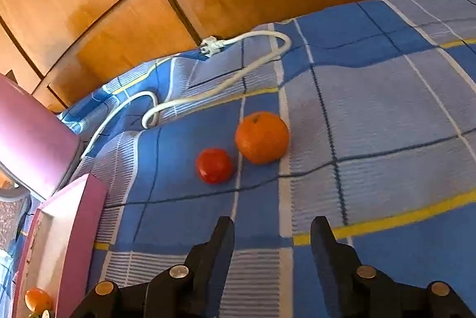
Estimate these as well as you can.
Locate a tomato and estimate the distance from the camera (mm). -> (214, 165), 190 mm
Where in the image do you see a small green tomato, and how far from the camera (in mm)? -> I can't answer that: there isn't a small green tomato in the photo.
